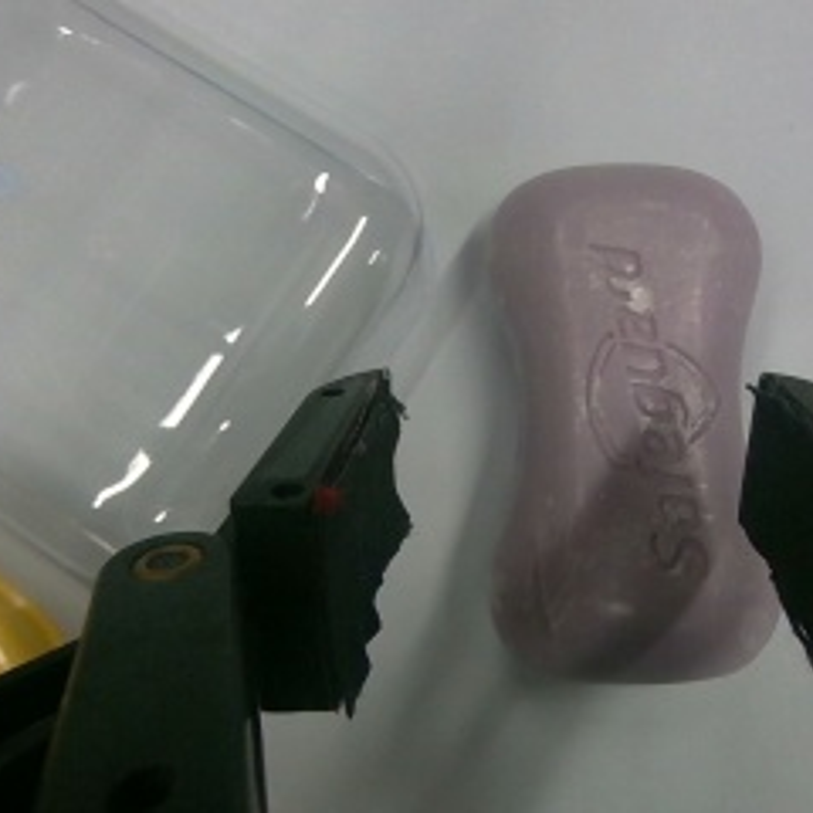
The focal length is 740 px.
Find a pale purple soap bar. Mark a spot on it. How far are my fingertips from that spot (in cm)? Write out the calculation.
Where the fingertips would meet: pixel (567, 455), depth ≈ 11.4 cm
Pale purple soap bar: pixel (638, 601), depth ≈ 11.5 cm
Forward = object depth - fingertip depth = 11.5 - 11.4 = 0.1 cm
Right of the fingertips ≈ 1.1 cm
Down from the fingertips ≈ 2.3 cm
Distance = sqrt(forward^2 + right^2 + down^2) = sqrt(0.1^2 + 1.1^2 + 2.3^2) = 2.6 cm
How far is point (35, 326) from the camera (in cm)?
15.3
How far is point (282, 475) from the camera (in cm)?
7.6
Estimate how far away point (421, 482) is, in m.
0.149
